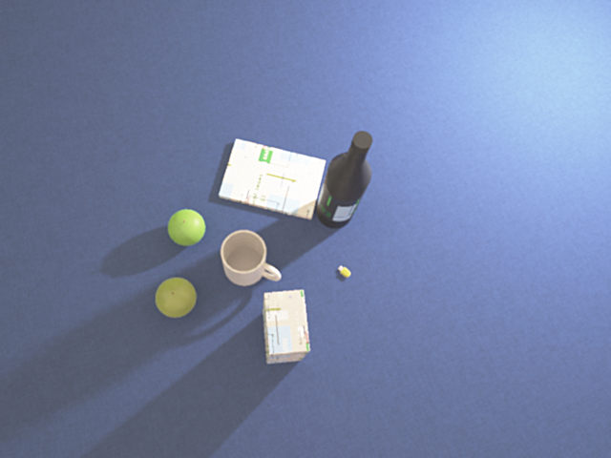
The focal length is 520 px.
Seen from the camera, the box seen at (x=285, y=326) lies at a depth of 803 millimetres.
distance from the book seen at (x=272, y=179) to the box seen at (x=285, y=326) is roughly 359 millimetres
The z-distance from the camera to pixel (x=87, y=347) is 933 millimetres.
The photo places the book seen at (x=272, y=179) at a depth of 1058 millimetres.
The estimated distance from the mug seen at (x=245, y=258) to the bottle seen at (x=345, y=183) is 268 millimetres.
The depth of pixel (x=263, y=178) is 1057 millimetres.
